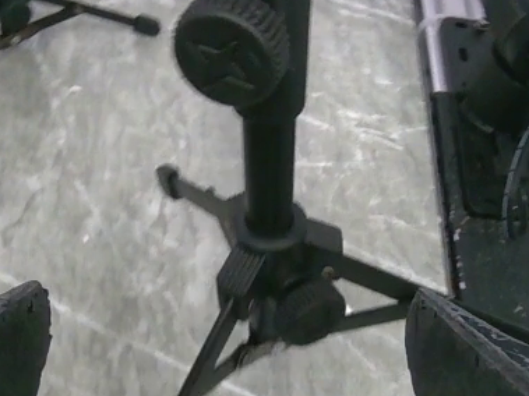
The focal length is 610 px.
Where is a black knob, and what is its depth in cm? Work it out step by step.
Location: (231, 29)
Edge pixels: (182, 14), (280, 79)
Apparent size = sqrt((280 - 182)**2 + (79 - 14)**2) = 118 px
Real size ~ 2.2 cm
Depth = focal length * real size / apparent size = 610 * 2.2 / 118 = 11.4 cm
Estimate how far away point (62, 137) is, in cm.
44.3
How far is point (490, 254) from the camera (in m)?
0.433
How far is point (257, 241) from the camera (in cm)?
17.5
